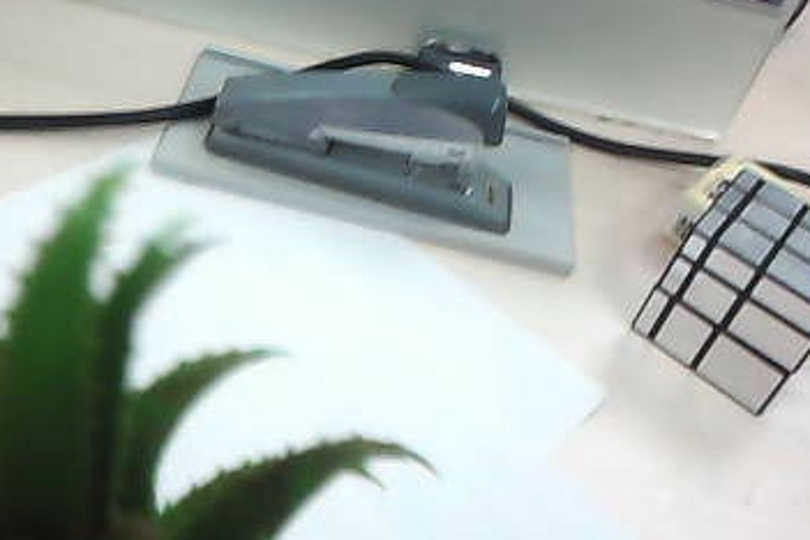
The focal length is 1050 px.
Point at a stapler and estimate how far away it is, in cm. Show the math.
Position in the image: (400, 139)
Opposite edges: (223, 86), (483, 151)
Size in pixels = sqrt((483 - 223)^2 + (151 - 86)^2) = 268 px
Physical size ≈ 11.1 cm
Distance from the camera = focal length * physical size / size in pixels = 1050 * 11.1 / 268 = 43.5 cm
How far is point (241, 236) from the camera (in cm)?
41.5
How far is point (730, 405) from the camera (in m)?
0.40
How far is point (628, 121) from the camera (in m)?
0.53
